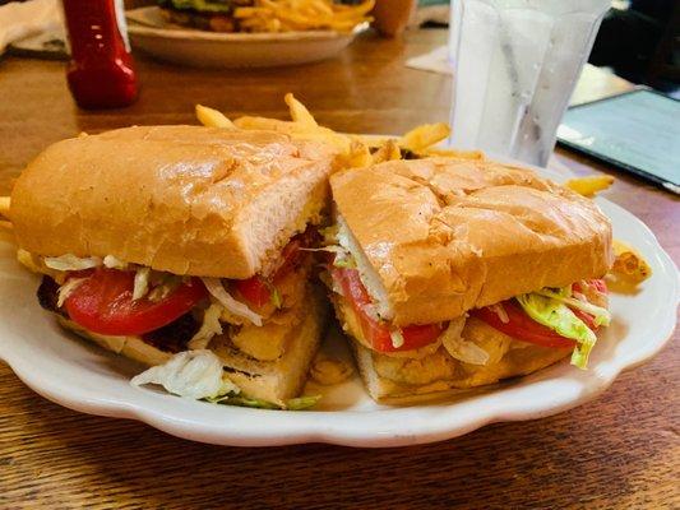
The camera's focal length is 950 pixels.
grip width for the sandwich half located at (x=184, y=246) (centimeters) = 10.3
